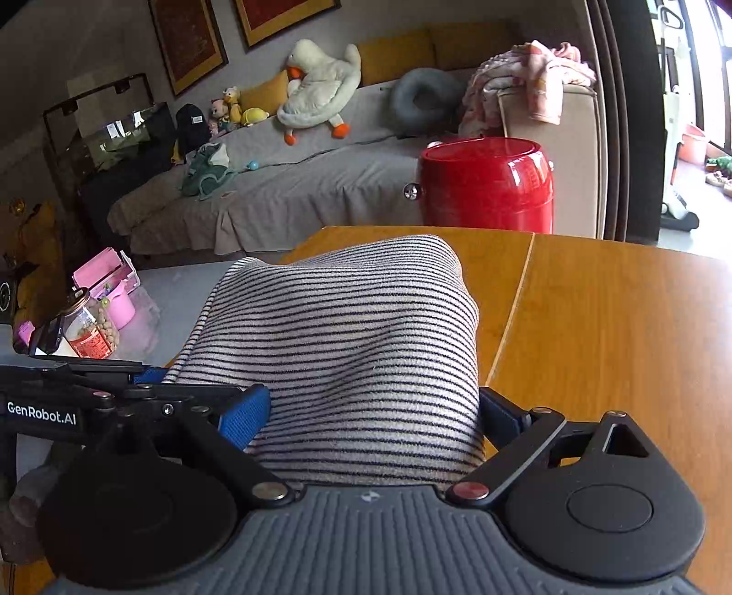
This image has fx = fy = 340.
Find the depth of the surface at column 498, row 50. 106.5 cm
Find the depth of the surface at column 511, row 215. 49.7 cm
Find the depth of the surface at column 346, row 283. 15.1 cm
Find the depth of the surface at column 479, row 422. 11.2 cm
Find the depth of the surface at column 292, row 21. 133.7 cm
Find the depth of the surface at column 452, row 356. 12.1 cm
